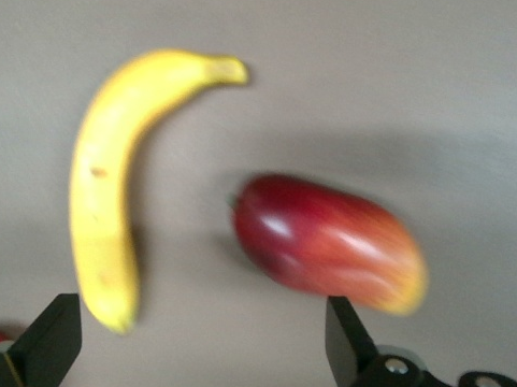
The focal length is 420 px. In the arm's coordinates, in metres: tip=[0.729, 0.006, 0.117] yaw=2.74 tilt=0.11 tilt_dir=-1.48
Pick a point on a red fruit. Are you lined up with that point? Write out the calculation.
Red fruit: pixel (322, 241)
Where the gripper would land: (223, 252)
Offset right in the image: about 0.058 m
Offset up in the image: about 0.017 m
Image right, in the arm's axes = (cos(yaw), sin(yaw)) = (cos(2.74), sin(2.74)) = (-0.920, 0.391)
Image up, in the arm's axes = (-sin(yaw), cos(yaw)) = (-0.391, -0.920)
Move = offset right * image right + offset up * image up = 0.058 * (-0.920, 0.391) + 0.017 * (-0.391, -0.920) = (-0.060, 0.007) m
Target = tip + move = (0.729, 0.006) + (-0.060, 0.007) = (0.669, 0.013) m
Length of the move = sqrt((-0.060)^2 + 0.007^2) = 0.060 m
Lined up (within 0.02 m)? 0.060 >= 0.02, so no
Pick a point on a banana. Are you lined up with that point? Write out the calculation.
Banana: pixel (159, 80)
Where the gripper would land: (223, 252)
Offset right in the image: about -0.034 m
Offset up in the image: about 0.111 m
Image right, in the arm's axes = (cos(yaw), sin(yaw)) = (cos(2.74), sin(2.74)) = (-0.920, 0.391)
Image up, in the arm's axes = (-sin(yaw), cos(yaw)) = (-0.391, -0.920)
Move = offset right * image right + offset up * image up = -0.034 * (-0.920, 0.391) + 0.111 * (-0.391, -0.920) = (-0.012, -0.115) m
Target = tip + move = (0.729, 0.006) + (-0.012, -0.115) = (0.717, -0.109) m
Length of the move = sqrt((-0.012)^2 + (-0.115)^2) = 0.116 m
Lined up (within 0.02 m)? 0.116 >= 0.02, so no
